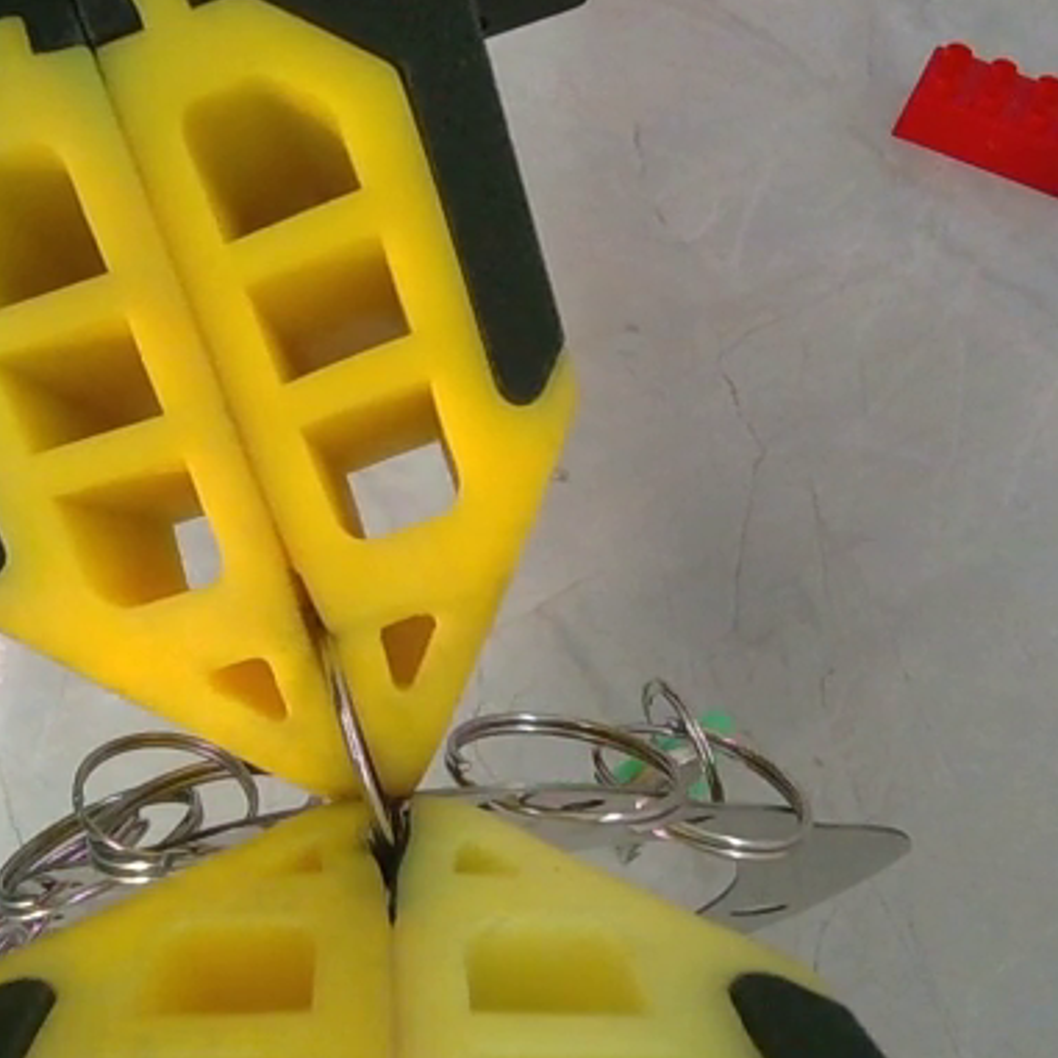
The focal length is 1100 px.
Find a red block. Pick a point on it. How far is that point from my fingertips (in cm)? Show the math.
Where the fingertips would meet: at (390, 865), depth ~ 9.3 cm
Red block: at (1037, 131), depth ~ 36.7 cm
Forward = object depth - fingertip depth = 36.7 - 9.3 = 27.4 cm
Right of the fingertips ~ 22.4 cm
Down from the fingertips ~ -14.4 cm
Distance = sqrt(forward**2 + right**2 + down**2) = sqrt(27.4**2 + 22.4**2 + (-14.4)**2) = 38.2 cm
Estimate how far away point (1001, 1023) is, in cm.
23.8
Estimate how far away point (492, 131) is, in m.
0.076
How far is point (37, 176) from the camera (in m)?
0.077
